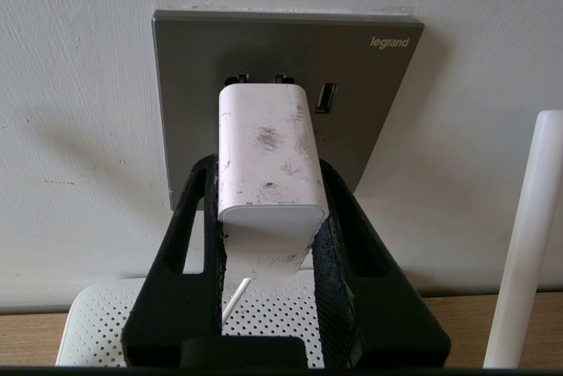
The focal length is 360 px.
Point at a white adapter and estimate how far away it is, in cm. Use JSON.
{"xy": [274, 212], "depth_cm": 9.7}
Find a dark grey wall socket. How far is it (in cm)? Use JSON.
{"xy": [342, 53], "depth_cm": 11.9}
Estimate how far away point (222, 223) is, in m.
0.101
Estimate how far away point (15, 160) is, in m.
0.153
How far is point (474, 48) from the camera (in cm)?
13.0
